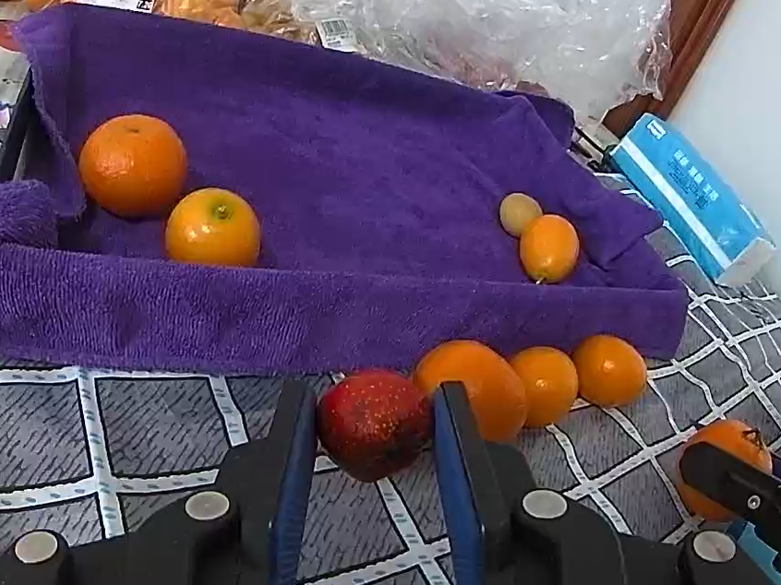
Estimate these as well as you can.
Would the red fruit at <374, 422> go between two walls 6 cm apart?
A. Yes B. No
A.

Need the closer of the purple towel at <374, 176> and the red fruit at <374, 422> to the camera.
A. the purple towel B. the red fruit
B.

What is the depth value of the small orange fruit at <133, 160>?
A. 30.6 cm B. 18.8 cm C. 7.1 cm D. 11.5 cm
B.

